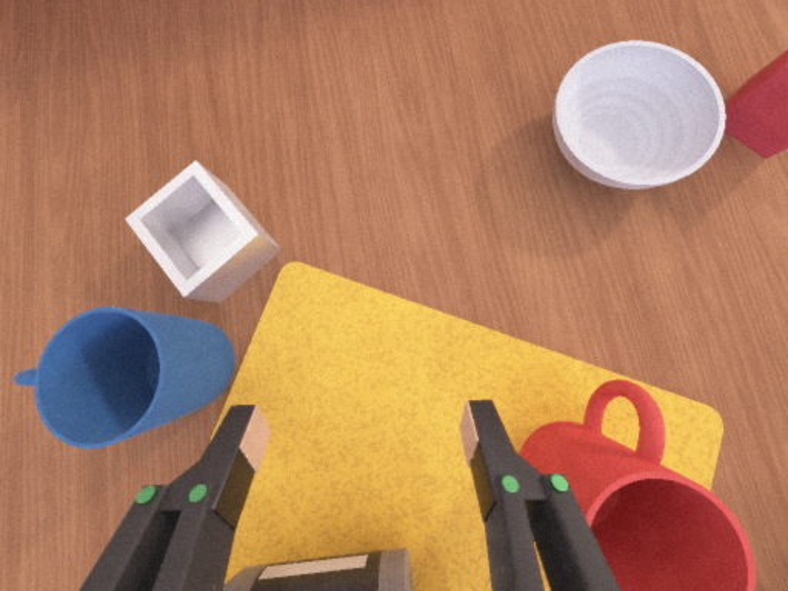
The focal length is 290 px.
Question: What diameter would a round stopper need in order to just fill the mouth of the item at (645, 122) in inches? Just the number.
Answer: 4.2

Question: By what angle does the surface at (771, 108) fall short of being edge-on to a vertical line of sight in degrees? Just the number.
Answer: 0

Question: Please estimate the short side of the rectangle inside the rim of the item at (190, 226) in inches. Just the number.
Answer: 2.0

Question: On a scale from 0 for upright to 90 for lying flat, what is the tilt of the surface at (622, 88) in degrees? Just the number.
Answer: 53

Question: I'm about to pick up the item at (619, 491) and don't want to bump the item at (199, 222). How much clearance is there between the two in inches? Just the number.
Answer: 9.5

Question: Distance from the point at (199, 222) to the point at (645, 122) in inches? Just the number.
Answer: 14.8

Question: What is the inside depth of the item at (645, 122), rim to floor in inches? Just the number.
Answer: 1.3

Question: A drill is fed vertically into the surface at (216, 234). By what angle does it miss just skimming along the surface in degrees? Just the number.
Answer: 90

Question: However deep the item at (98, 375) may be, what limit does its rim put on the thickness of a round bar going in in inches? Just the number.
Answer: 2.9

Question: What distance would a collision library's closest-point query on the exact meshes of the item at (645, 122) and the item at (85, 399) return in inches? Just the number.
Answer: 11.4

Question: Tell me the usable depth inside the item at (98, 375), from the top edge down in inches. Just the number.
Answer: 2.6

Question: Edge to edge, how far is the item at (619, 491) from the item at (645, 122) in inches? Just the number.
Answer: 5.2

